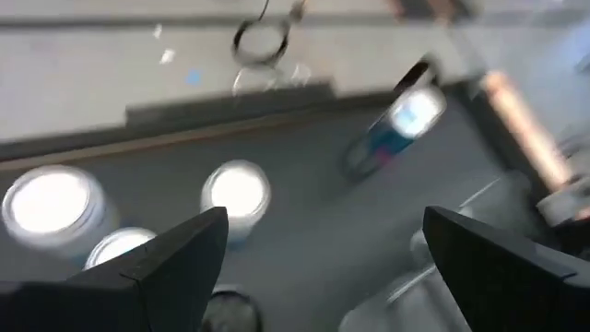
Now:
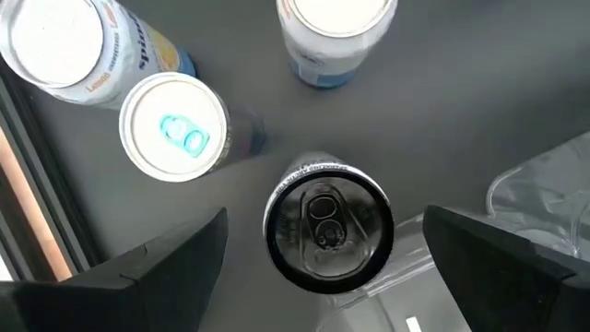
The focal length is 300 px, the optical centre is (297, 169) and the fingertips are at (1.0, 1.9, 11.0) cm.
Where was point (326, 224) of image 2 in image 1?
[225, 328]
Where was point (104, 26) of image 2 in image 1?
[86, 199]
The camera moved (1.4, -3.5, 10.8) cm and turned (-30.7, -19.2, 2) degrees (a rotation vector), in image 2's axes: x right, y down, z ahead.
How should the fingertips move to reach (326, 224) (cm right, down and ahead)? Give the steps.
In image 1: (225, 328)
Lens distortion: small
Without the rotation = (225, 328) rotated by (30.7, 19.2, -2) degrees = (334, 152)
Shift in y = 152 - 224 = -72 px
Pixels from centre = 152 - 169 = -17 px
Depth = (focal length · move down - pixels from centre · move ahead) / shift = (300 · (-3.5) - (-17) · 10.8) / (-72) = (-1050 - (-183.6)) / (-72) = -866.4 / (-72) = 12.0 cm
Right of the camera = (x - centre x) · depth / focal length = (326 - 297) · 12.0 / 300 = 1.2 cm
Down from the camera = (y - centre y) · depth / focal length = (224 - 169) · 12.0 / 300 = 2.2 cm
From the fingertips = (right, down, depth) - fingertips = (1.2, 2.2, 12.0) - (1.0, 1.9, 11.0) = (0.2, 0.3, 1.0) cm
Would the fingertips close on that exact spot? maybe
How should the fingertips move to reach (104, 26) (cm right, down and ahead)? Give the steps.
In image 1: (86, 199)
Lens distortion: small
Without the rotation = (86, 199) rotated by (30.7, 19.2, -2) degrees = (200, 42)
Shift in x = 200 - 104 = 96 px
Pixels from centre = 200 - 297 = -97 px
Depth = (focal length · move right - pixels from centre · move ahead) / shift = (300 · 1.4 - (-97) · 10.8) / 96 = (420 - (-1047.6)) / 96 = 1467.6 / 96 = 15.3 cm
Right of the camera ≈ -10.0 cm
Down from the camera ≈ -7.4 cm
From the fingertips = (right, down, depth) - fingertips = (-10.0, -7.4, 15.3) - (1.0, 1.9, 11.0) = (-11.0, -9.3, 4.3) cm
Would the fingertips close on that exact spot? no
